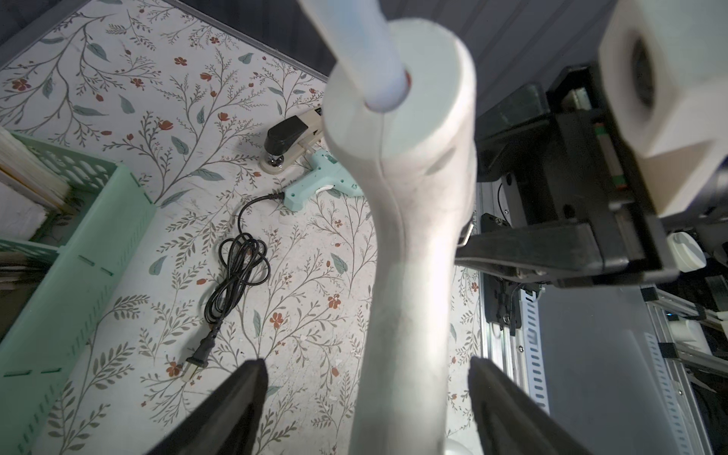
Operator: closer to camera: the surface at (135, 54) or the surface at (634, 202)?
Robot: Of the surface at (135, 54) and the surface at (634, 202), the camera is closer to the surface at (634, 202).
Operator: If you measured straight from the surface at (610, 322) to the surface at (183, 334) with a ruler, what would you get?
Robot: The direct distance between the surface at (610, 322) and the surface at (183, 334) works out to 761 millimetres.
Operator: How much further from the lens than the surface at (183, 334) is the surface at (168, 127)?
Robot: The depth of the surface at (168, 127) minus the depth of the surface at (183, 334) comes out to 74 millimetres.
